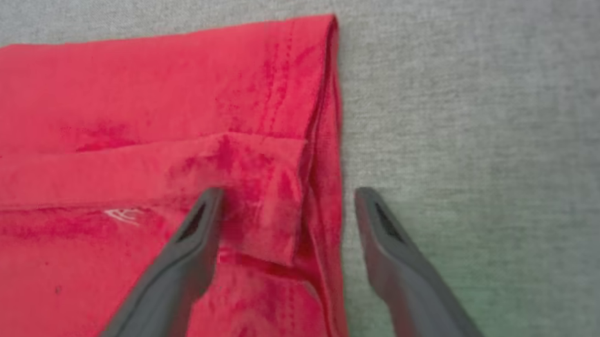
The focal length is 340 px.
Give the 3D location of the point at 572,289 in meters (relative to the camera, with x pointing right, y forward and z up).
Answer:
(0.075, 0.093, -0.033)

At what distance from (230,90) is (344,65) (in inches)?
1.63

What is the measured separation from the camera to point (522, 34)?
0.107m

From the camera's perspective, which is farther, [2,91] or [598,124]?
[2,91]

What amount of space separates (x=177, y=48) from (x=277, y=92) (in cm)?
4.9

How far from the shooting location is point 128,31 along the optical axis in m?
0.145

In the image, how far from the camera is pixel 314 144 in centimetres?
11.0

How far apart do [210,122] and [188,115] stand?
10 mm

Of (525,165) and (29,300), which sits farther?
(29,300)

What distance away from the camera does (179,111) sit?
0.126 meters

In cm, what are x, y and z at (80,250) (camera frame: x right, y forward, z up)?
(-8.9, 13.1, -3.3)

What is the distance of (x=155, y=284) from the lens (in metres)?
0.071

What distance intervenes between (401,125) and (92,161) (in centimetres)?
11.4

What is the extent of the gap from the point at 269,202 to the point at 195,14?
0.087 m

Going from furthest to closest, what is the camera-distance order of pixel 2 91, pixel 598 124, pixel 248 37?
pixel 2 91, pixel 248 37, pixel 598 124

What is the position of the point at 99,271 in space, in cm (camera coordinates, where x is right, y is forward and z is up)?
(-7.9, 12.7, -4.1)

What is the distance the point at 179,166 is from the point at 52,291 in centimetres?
8.3

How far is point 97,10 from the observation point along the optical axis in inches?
6.06

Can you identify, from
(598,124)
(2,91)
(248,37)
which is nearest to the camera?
(598,124)

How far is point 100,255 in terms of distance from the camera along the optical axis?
0.419 ft

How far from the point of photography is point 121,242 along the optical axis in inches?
4.95

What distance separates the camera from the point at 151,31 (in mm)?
141

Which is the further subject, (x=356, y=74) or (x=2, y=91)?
(x=2, y=91)
